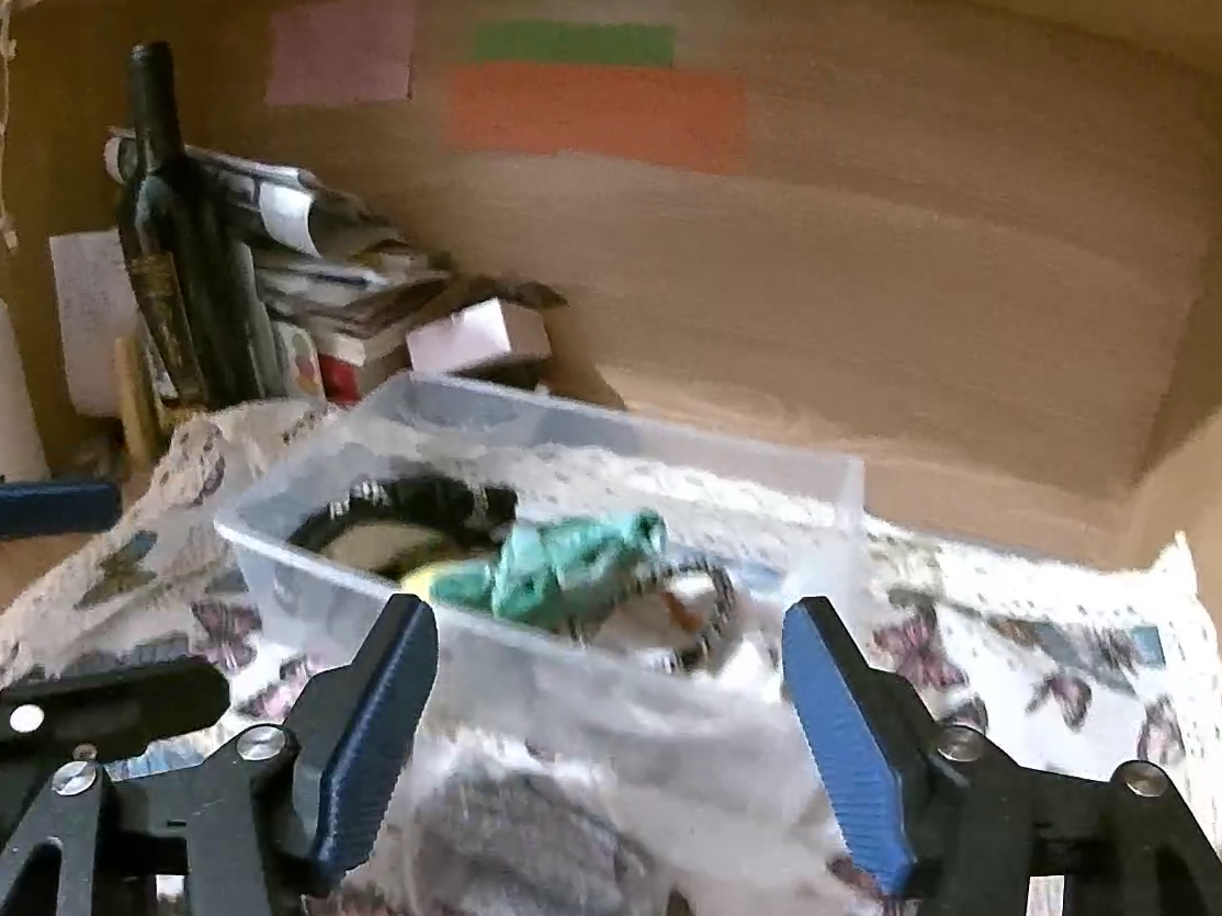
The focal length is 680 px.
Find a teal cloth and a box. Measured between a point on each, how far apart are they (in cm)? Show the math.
Teal cloth: pixel (554, 576), depth ≈ 21.5 cm
Box: pixel (664, 730), depth ≈ 21.3 cm
Offset in the image plane ≈ 6.4 cm
Depth offset = 21.5 − 21.3 = 0.2 cm
Straight-line distance = √(offset in the image plane² + depth offset²) = √(6.4² + 0.2²) = 6.4 cm
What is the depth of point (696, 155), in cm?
38.9
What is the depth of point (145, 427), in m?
0.410
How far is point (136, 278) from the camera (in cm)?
32.1
